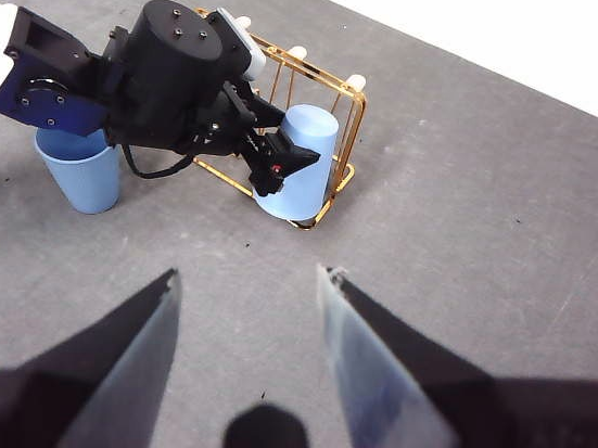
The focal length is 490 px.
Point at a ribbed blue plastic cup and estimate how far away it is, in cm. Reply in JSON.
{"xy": [83, 163], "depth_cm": 48.4}
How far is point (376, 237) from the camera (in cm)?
58.8
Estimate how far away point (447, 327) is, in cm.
52.5
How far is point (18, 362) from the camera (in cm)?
46.1
